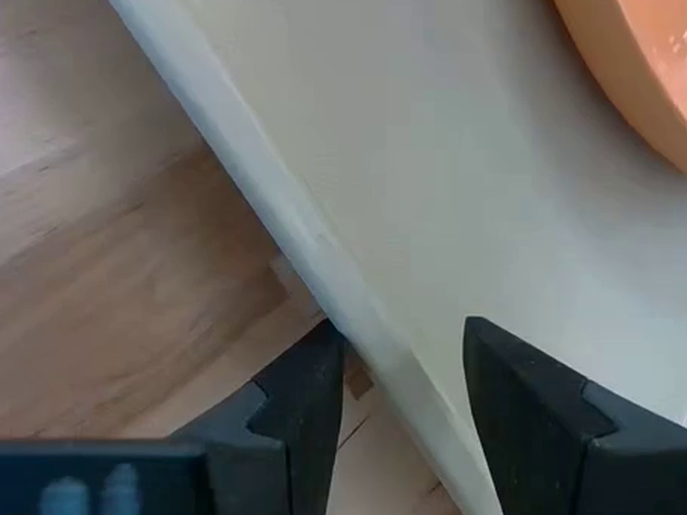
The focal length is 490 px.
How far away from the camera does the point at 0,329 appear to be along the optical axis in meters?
0.10

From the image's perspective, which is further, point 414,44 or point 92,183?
point 414,44

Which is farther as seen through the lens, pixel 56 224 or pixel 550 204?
pixel 550 204

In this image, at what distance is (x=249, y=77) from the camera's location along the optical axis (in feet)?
0.38

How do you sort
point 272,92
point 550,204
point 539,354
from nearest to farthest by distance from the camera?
1. point 539,354
2. point 272,92
3. point 550,204

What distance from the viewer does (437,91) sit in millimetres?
138

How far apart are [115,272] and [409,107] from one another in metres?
0.09

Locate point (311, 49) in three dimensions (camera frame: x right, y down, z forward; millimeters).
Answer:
(-8, -52, 122)

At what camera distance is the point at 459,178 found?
14.1 cm

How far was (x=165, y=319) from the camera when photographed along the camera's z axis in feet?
0.35

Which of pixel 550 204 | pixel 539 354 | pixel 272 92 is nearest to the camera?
pixel 539 354

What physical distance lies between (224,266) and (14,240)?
4.1cm

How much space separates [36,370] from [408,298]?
86mm

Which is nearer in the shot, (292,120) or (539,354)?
(539,354)

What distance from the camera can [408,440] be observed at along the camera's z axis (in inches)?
5.40

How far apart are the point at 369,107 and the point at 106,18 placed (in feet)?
0.21

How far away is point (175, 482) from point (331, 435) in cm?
5.4

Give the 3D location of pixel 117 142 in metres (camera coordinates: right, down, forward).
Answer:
(-0.048, -0.025, 0.107)

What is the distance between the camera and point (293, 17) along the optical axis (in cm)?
12.0

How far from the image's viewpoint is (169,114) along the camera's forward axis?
4.43 inches

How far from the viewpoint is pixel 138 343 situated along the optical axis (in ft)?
0.35

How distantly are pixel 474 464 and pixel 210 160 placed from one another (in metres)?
0.10

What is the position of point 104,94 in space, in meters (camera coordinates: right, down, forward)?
(-0.051, -0.035, 0.106)
